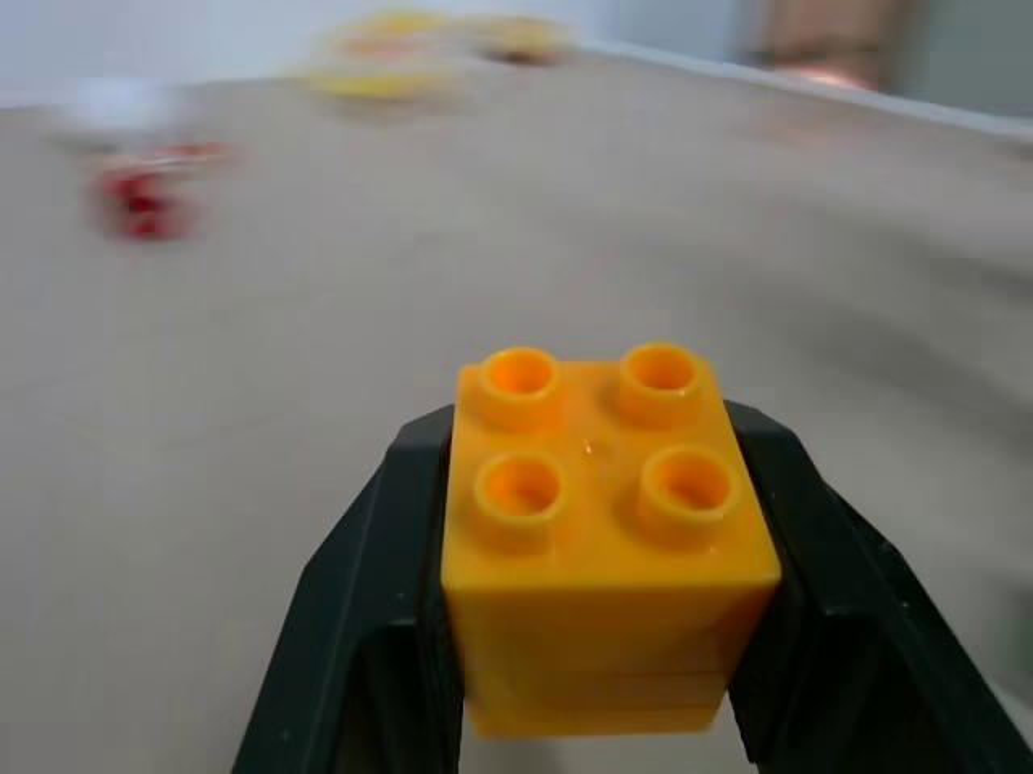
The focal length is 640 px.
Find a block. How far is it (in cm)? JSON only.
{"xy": [610, 573], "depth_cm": 6.0}
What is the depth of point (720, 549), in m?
0.06
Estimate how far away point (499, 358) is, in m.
0.07
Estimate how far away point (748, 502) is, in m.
0.07
